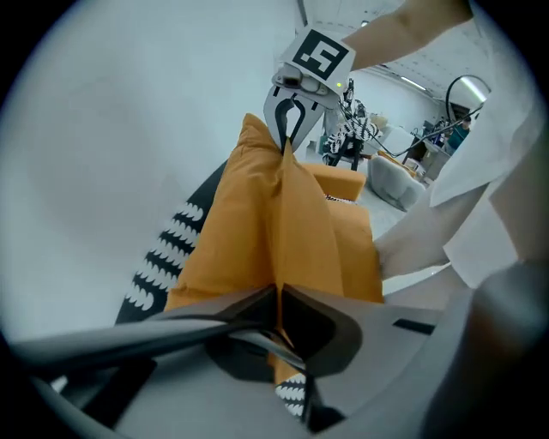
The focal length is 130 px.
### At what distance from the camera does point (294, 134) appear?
roughly 8 in

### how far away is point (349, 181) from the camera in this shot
roughly 26 in

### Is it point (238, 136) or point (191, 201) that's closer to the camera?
point (191, 201)

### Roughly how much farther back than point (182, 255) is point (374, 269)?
roughly 3 in

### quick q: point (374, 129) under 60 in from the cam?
yes

